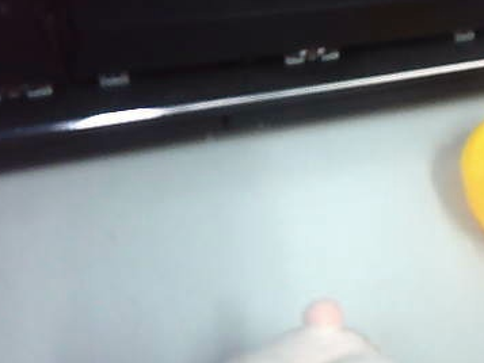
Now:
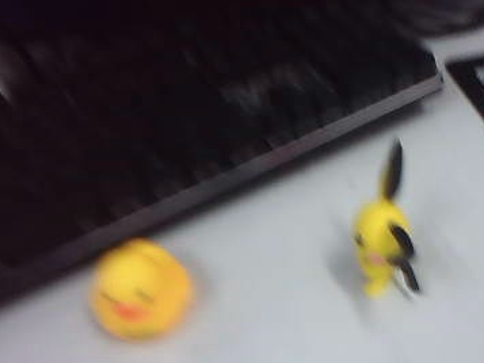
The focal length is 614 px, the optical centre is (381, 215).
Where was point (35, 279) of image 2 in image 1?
[370, 99]
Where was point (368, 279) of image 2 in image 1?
out of view
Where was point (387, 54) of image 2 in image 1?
out of view
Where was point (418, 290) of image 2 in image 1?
out of view
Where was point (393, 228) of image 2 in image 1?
out of view
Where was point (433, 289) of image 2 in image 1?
out of view
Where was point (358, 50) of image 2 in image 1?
out of view
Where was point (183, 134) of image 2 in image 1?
out of view
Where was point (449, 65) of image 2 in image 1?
out of view
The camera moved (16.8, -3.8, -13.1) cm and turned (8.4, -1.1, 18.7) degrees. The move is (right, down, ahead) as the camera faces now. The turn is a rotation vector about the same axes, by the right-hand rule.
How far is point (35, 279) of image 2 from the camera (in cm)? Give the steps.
Match in image 1: (370, 99)
Lens distortion: small
Without the rotation = (370, 99) rotated by (-8.4, 1.1, -18.7) degrees = (360, 196)
Parallax in x = 360 − 35 = 325 px
Pixels from centre = 360 − 381 = -21 px
Depth = (focal length × move right − pixels from centre × move ahead) ÷ parallax = (614 × 16.8 − (-21) × (-13.1)) ÷ 325 = (10315.2 − 275.1) ÷ 325 = 10040.1 ÷ 325 = 30.9 cm
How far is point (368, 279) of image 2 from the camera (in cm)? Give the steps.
Match in image 1: out of view, so can't triangulate
Depth by eye ≈ 33.4 cm
